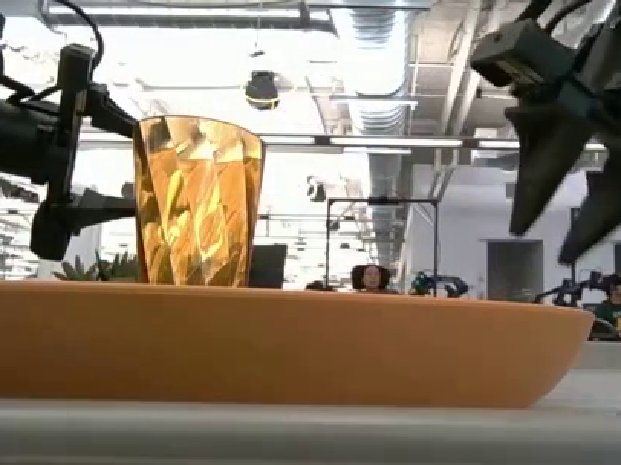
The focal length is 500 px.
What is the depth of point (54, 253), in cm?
44.5
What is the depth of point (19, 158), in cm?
40.3
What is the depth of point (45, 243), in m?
0.44
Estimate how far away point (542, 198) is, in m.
0.29
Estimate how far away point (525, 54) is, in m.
0.25
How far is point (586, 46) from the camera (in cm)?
31.9
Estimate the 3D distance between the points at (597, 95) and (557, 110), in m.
0.04
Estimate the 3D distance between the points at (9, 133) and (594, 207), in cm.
44.4
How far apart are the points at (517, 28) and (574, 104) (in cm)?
5.4
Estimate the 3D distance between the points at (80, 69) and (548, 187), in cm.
36.3
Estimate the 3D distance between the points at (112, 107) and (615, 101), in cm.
40.9
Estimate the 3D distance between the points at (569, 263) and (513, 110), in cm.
10.2
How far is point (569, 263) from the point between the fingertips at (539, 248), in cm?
2.3
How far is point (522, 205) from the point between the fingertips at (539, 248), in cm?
3.4
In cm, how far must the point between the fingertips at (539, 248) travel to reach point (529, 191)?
4.1
